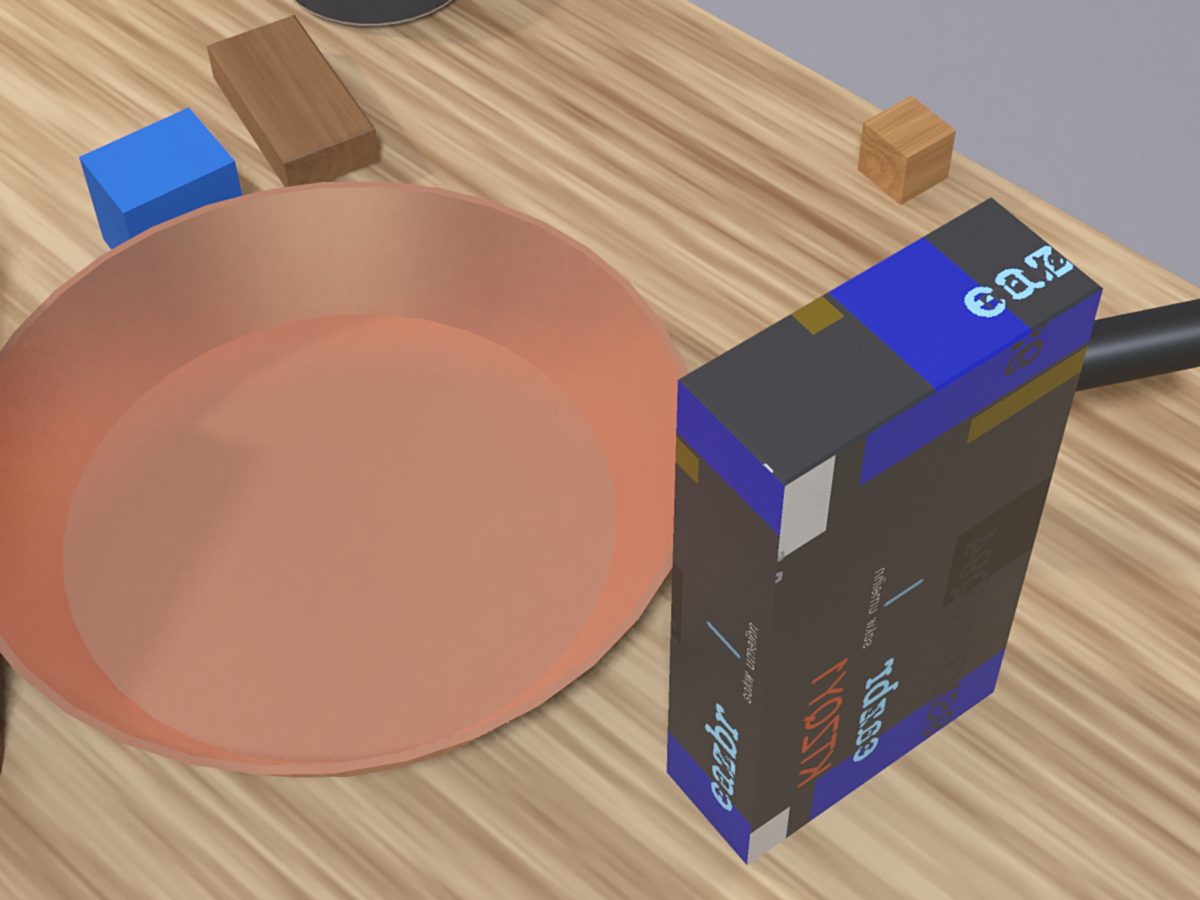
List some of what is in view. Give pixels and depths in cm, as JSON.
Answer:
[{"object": "pan", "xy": [349, 475], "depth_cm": 68.9}]

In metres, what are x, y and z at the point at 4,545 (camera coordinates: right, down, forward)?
(-0.190, 0.031, 0.643)

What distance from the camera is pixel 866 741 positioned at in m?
0.594

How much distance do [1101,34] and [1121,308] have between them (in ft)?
3.911

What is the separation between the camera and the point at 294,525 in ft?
2.217

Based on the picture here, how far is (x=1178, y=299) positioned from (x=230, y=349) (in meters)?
0.347

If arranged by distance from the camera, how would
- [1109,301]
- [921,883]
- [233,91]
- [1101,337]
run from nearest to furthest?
[921,883], [1101,337], [1109,301], [233,91]

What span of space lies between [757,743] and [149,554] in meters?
0.234

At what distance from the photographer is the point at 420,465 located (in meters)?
0.691

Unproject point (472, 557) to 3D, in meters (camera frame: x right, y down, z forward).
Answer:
(-0.042, 0.036, 0.667)

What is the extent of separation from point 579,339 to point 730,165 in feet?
0.410

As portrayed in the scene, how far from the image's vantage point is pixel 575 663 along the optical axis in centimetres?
60.4

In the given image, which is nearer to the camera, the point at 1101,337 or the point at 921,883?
the point at 921,883

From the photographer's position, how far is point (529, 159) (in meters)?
0.789

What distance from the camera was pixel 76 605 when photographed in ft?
2.155

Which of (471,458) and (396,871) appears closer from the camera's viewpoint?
(396,871)

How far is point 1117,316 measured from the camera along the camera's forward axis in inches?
25.33

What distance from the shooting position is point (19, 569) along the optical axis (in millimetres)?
643
